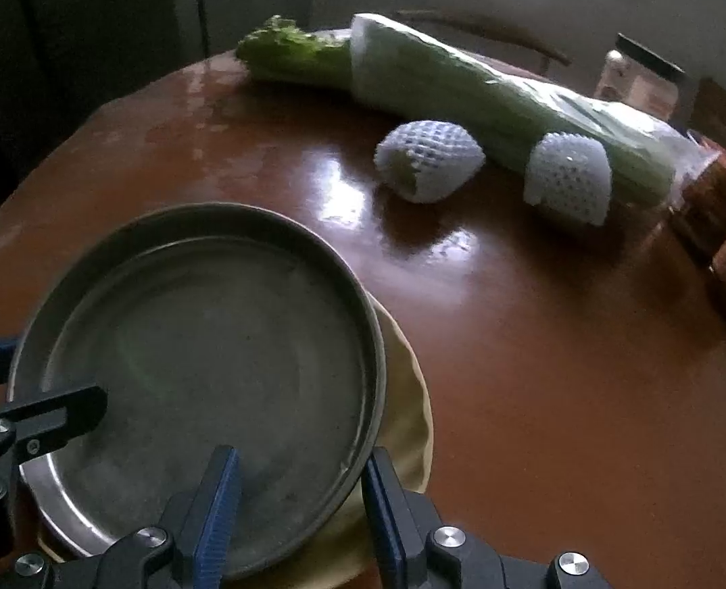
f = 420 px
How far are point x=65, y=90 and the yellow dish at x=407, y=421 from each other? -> approx. 113 cm
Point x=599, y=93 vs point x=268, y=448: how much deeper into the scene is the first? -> approx. 28 cm
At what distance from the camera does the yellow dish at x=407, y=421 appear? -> approx. 14 cm
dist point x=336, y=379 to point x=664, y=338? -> approx. 23 cm
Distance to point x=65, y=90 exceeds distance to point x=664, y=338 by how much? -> approx. 54 cm
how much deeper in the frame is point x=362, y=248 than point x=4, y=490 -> approx. 18 cm
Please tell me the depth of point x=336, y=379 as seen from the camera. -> approx. 14 cm
